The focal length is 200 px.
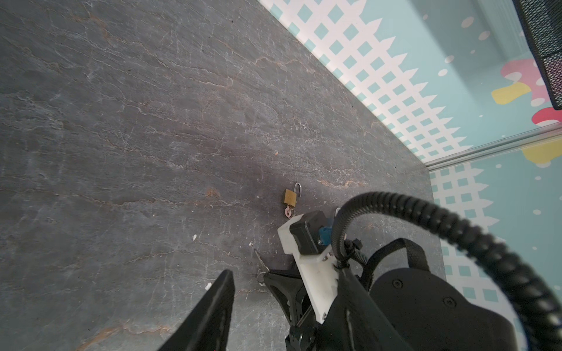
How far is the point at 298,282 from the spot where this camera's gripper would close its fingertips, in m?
0.153

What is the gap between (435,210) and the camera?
6.8cm

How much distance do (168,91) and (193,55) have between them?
83 millimetres

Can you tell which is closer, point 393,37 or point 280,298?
point 280,298

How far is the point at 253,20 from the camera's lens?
17.31 inches

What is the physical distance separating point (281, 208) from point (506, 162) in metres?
0.856

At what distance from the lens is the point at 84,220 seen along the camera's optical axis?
0.654 feet

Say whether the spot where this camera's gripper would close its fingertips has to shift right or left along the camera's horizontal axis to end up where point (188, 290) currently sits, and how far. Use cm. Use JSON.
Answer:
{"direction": "left", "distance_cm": 11.4}

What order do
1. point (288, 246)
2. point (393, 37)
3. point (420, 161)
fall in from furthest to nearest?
point (420, 161)
point (393, 37)
point (288, 246)

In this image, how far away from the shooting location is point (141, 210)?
228 mm

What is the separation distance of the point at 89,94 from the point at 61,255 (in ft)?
0.548

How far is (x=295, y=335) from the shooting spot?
0.588ft

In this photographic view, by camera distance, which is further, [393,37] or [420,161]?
[420,161]

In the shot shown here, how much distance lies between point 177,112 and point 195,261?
195mm

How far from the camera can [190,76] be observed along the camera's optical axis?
31.2cm

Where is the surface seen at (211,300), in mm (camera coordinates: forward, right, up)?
(71, -27, -45)

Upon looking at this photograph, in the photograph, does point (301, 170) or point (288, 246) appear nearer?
point (288, 246)

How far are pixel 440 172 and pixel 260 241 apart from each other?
35.26 inches

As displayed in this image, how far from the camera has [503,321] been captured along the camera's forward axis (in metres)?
0.102

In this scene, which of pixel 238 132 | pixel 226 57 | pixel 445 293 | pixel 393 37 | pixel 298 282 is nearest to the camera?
pixel 445 293

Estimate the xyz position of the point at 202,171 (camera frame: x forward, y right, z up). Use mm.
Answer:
(282, -118, -2)

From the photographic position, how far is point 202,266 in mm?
249

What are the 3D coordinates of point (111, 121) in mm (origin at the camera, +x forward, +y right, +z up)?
(236, -208, 54)

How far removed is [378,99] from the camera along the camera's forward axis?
671 millimetres

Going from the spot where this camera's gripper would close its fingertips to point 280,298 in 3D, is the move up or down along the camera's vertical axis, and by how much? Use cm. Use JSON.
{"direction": "down", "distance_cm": 10.6}

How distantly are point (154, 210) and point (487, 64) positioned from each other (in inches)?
32.23

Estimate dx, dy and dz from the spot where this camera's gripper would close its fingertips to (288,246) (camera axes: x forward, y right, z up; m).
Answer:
(0.101, 0.005, -0.021)
